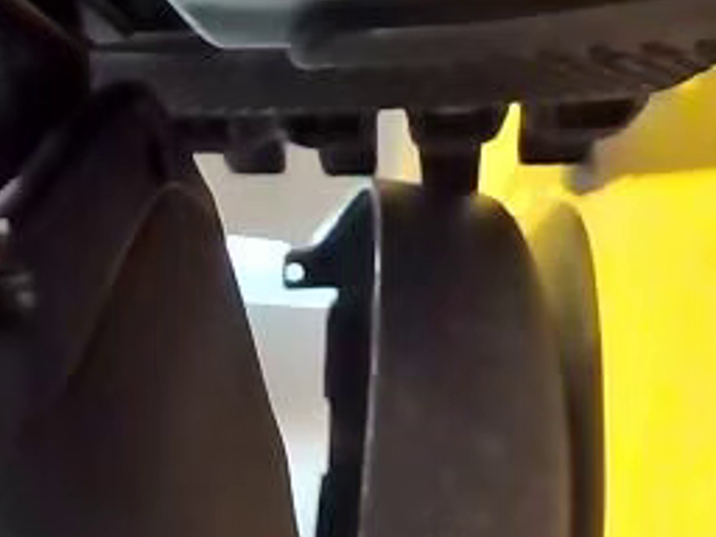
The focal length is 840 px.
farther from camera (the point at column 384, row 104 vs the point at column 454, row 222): The point at column 454, row 222.
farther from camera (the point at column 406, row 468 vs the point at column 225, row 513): The point at column 406, row 468.
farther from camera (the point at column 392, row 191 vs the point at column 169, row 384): The point at column 392, row 191.
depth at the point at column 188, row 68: 0.081m.
